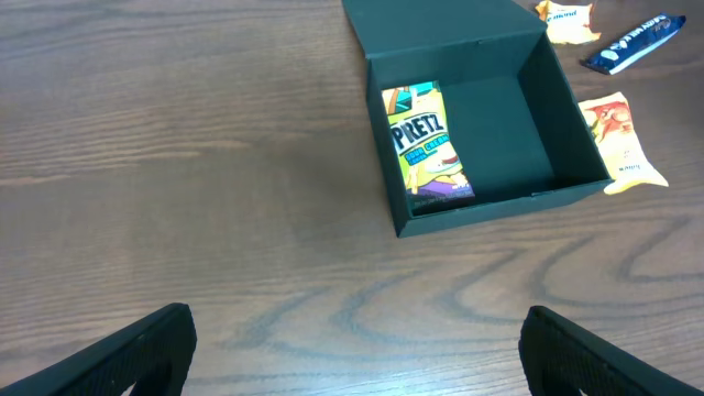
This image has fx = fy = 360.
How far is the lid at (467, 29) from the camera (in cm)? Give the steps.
Real size ~ 20.8 cm
Edge pixels: (354, 29), (545, 29)
Size in pixels = 545 - 354 = 191 px
Distance from the camera = focal length * real size / size in pixels = 360 * 20.8 / 191 = 39.2 cm
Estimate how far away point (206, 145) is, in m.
0.431
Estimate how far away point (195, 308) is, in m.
0.375
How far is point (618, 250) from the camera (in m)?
0.388
